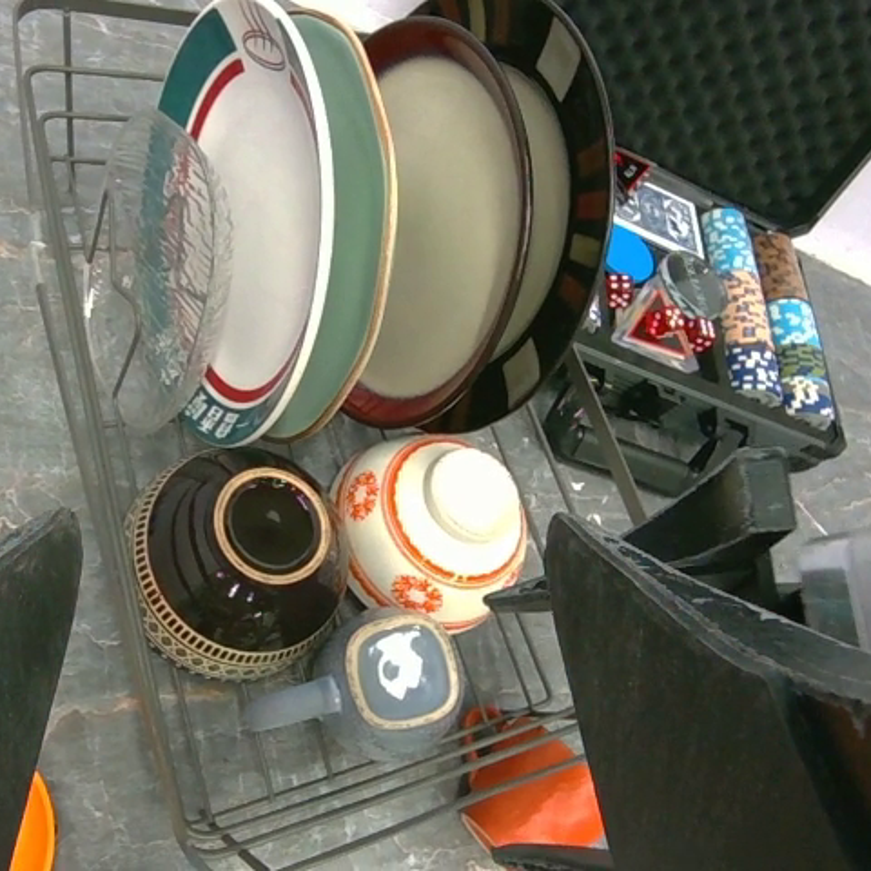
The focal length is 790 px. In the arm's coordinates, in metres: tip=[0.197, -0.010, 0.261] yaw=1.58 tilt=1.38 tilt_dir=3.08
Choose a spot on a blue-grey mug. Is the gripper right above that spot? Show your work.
Blue-grey mug: pixel (381, 694)
Going straight down, the gripper lands at: (122, 718)
Gap right in the picture: about 0.084 m
Gap up in the picture: about -0.001 m
Picture right, in the arm's axes = (cos(yaw), sin(yaw)) = (cos(1.58), sin(1.58)) = (-0.009, 1.000)
Picture up, in the arm's axes = (-sin(yaw), cos(yaw)) = (-1.000, -0.009)
Move = gap right * picture right + gap up * picture up = 0.084 * (-0.009, 1.000) + (-0.001) * (-1.000, -0.009) = (0.000, 0.084) m
New position = tip + move = (0.197, -0.010) + (0.000, 0.084) = (0.197, 0.074) m
Length of the move = sqrt(0.000^2 + 0.084^2) = 0.084 m
Lined up (within 0.02 m)? 0.084 >= 0.02, so no
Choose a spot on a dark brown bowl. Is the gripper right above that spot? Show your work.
Dark brown bowl: pixel (233, 534)
Going straight down, the gripper lands at: (122, 718)
Gap right in the picture: about 0.026 m
Gap up in the picture: about 0.063 m
Picture right, in the arm's axes = (cos(yaw), sin(yaw)) = (cos(1.58), sin(1.58)) = (-0.009, 1.000)
Picture up, in the arm's axes = (-sin(yaw), cos(yaw)) = (-1.000, -0.009)
Move = gap right * picture right + gap up * picture up = 0.026 * (-0.009, 1.000) + 0.063 * (-1.000, -0.009) = (-0.063, 0.025) m
New position = tip + move = (0.197, -0.010) + (-0.063, 0.025) = (0.134, 0.015) m
Length of the move = sqrt((-0.063)^2 + 0.025^2) = 0.068 m
Lined up (within 0.02 m)? 0.068 >= 0.02, so no
